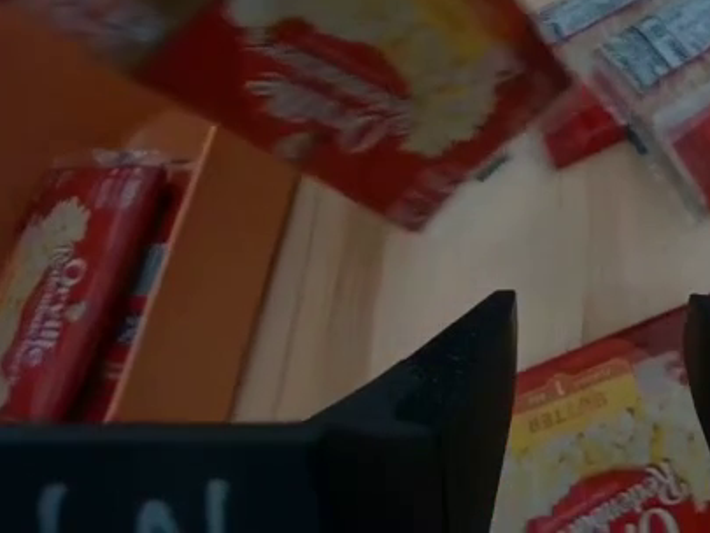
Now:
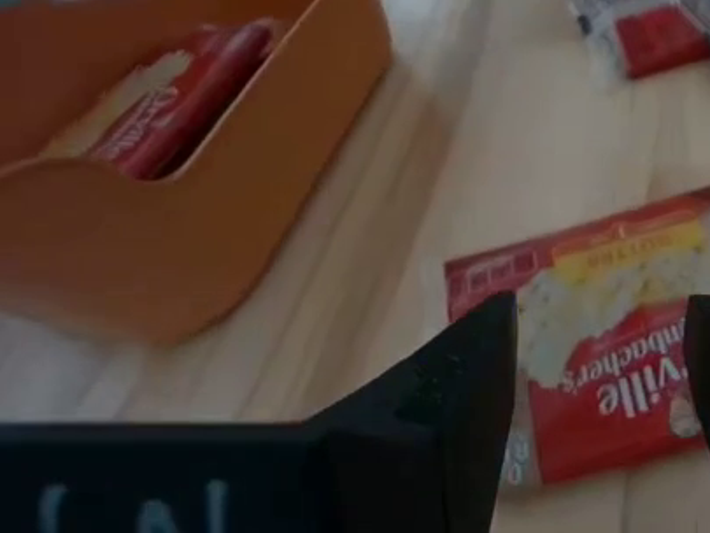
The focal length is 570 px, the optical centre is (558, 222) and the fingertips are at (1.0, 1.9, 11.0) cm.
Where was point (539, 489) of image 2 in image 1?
out of view
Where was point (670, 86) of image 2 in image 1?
[596, 180]
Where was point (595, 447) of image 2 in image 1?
out of view
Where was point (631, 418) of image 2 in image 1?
out of view
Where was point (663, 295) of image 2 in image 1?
[602, 466]
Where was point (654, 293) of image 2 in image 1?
[594, 465]
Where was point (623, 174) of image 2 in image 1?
[558, 299]
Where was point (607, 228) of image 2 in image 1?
[545, 382]
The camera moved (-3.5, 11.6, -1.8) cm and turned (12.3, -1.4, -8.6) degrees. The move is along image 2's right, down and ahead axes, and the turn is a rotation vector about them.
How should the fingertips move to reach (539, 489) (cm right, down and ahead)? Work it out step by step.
In image 1: out of view, so can't triangulate
Depth by eye ≈ 19.5 cm
Right of the camera = (x − centre x) × depth / focal length = (539 − 558) × 19.5 / 570 = -0.7 cm
Down from the camera = (y − centre y) × depth / focal length = (489 − 222) × 19.5 / 570 = 9.1 cm
From the fingertips = (right, down, depth) − fingertips = (-0.7, 9.1, 19.5) − (1.0, 1.9, 11.0) = (-1.7, 7.2, 8.5) cm
Between the fingers? no
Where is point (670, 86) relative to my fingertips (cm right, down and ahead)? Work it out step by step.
In image 1: (596, 180)
Lens distortion: small
With the camera's turn undone = (596, 180) rotated by (-12.3, 1.4, 8.6) degrees = (607, 310)
Disparity in y = 310 − 86 = 224 px
Pixels from centre = 310 − 222 = 88 px
Depth = (focal length × move down − pixels from centre × move ahead) / disparity = (570 × 11.6 − 88 × (-1.8)) / 224 = (6612 − (-158.4)) / 224 = 6770.4 / 224 = 30.2 cm
Right of the camera = (x − centre x) × depth / focal length = (670 − 558) × 30.2 / 570 = 5.9 cm
Down from the camera = (y − centre y) × depth / focal length = (86 − 222) × 30.2 / 570 = -7.2 cm
From the fingertips = (right, down, depth) − fingertips = (5.9, -7.2, 30.2) − (1.0, 1.9, 11.0) = (4.9, -9.1, 19.2) cm
Between the fingers? no
